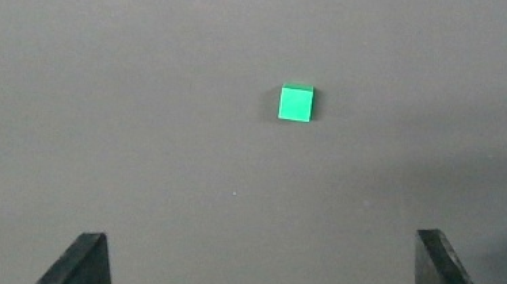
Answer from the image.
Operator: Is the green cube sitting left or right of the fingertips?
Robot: right
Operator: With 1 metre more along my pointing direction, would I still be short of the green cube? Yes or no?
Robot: no
